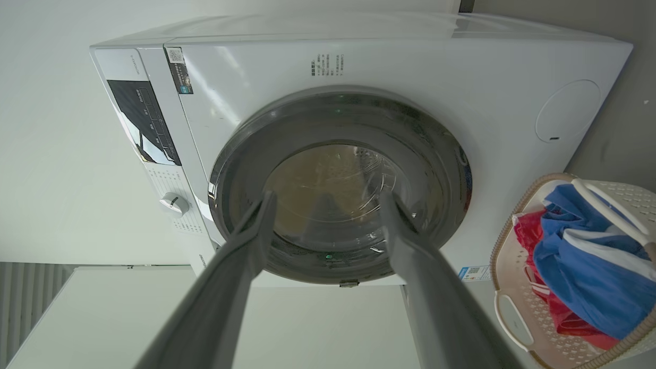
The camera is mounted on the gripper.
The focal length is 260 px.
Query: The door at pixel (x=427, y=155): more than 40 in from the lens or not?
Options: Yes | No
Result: No
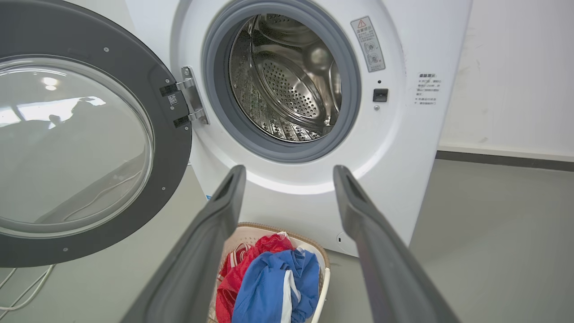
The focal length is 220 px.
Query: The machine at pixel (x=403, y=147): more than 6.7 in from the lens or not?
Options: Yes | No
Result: Yes
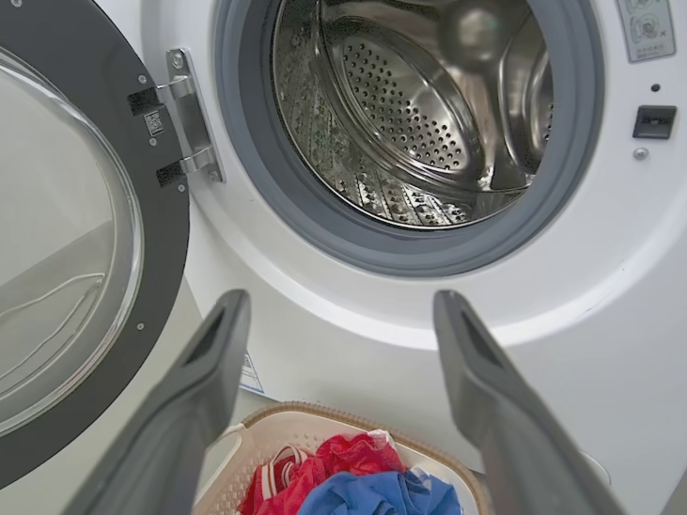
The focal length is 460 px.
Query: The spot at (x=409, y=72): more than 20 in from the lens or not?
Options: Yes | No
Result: Yes
